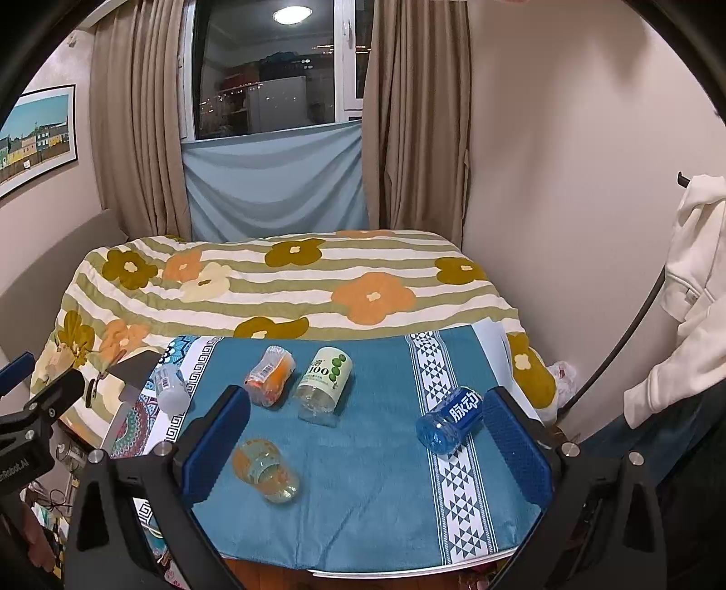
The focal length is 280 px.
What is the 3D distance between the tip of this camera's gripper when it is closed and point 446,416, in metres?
0.243

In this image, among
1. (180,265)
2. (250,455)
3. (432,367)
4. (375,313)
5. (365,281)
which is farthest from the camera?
(180,265)

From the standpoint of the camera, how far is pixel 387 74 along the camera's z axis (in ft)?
3.285

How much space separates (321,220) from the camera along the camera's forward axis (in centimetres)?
160.6

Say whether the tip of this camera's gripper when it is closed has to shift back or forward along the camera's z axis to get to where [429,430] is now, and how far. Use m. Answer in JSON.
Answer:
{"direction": "forward", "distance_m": 0.201}

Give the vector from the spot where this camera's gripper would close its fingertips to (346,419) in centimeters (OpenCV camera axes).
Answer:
(-2.7, 12.7, 26.3)

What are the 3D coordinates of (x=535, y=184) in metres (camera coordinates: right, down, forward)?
(0.623, -0.458, 0.805)

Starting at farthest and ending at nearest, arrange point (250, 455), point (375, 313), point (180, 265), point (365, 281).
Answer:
point (180, 265) > point (365, 281) > point (375, 313) > point (250, 455)

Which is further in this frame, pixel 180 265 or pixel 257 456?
pixel 180 265

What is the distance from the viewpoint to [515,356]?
61.5 cm

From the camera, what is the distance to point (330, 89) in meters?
1.179

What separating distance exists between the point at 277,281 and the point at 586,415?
1186mm

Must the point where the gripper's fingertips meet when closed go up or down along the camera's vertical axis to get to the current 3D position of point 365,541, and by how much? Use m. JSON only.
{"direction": "down", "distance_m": 0.237}

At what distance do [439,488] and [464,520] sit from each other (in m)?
0.059

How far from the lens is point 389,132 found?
1227mm

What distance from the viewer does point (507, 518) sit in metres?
0.249

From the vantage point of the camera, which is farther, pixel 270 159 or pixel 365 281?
pixel 270 159

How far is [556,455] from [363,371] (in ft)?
1.367

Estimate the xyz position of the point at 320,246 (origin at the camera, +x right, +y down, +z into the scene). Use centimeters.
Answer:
(-19.7, -28.2, 121.2)

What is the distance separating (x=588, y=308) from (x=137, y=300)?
166.0cm

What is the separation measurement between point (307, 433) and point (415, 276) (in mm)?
797

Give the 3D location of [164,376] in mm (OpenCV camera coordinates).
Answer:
(-333, 110, 369)

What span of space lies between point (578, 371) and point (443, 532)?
2.377 feet

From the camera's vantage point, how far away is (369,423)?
0.387 m

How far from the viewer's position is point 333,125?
1277mm

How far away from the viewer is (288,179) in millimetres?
1426
